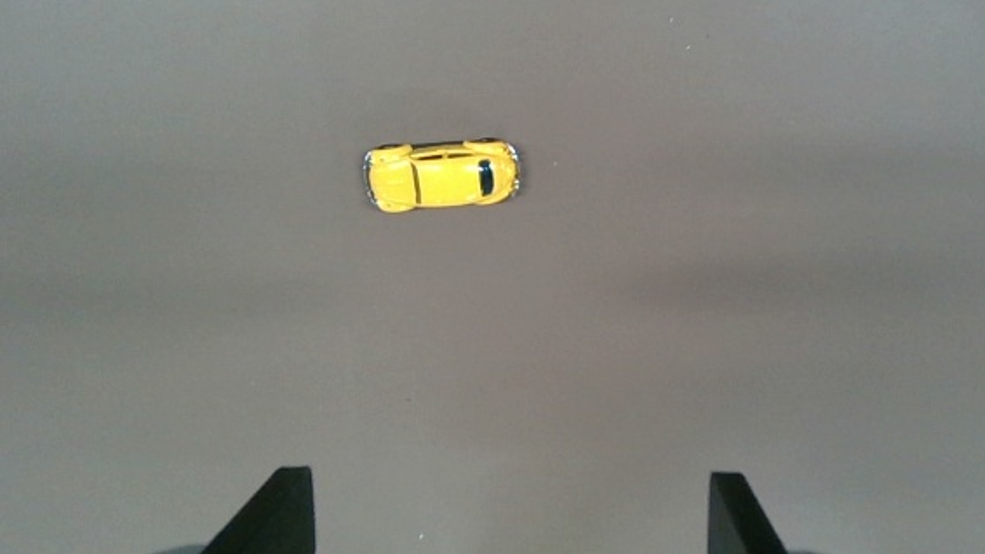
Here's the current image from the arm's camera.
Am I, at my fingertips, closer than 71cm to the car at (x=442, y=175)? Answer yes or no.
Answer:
Yes
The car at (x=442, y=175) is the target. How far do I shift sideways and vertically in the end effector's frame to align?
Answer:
Left: 6.8cm, then up: 7.0cm
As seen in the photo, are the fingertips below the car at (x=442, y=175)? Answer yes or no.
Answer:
Yes
